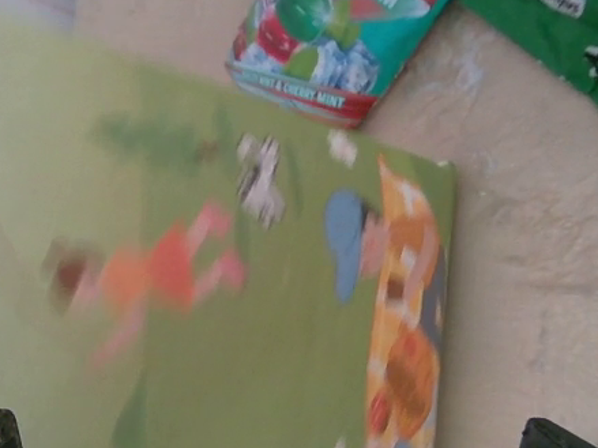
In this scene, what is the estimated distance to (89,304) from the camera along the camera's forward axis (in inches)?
5.81

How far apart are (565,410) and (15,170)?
20.9 cm

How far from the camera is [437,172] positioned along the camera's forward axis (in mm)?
240

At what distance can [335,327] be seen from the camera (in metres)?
0.196

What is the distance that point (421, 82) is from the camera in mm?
275

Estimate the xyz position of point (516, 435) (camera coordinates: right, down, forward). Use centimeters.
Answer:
(8.9, 8.6, 21.8)

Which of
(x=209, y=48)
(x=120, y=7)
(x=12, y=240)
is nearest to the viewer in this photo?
(x=12, y=240)

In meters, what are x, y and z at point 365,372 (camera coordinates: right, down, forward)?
(0.025, 0.056, 0.202)

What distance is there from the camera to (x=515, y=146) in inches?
9.29

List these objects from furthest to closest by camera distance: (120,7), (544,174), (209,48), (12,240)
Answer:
(120,7)
(209,48)
(544,174)
(12,240)

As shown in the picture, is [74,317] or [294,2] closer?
[74,317]

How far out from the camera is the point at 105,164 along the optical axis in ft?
0.501

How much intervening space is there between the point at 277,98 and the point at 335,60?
45 millimetres

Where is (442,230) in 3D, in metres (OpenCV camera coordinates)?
(0.061, 0.003, 0.235)

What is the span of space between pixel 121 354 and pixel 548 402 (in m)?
0.165

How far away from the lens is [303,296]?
0.189 meters

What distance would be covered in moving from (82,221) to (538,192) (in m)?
0.177

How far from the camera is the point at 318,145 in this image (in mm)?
199

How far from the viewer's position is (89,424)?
0.465 ft

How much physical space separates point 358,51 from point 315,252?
12.9 centimetres

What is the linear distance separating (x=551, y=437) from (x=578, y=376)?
14.0 centimetres

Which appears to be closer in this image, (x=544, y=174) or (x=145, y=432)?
(x=145, y=432)

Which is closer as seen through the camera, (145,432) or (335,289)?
(145,432)
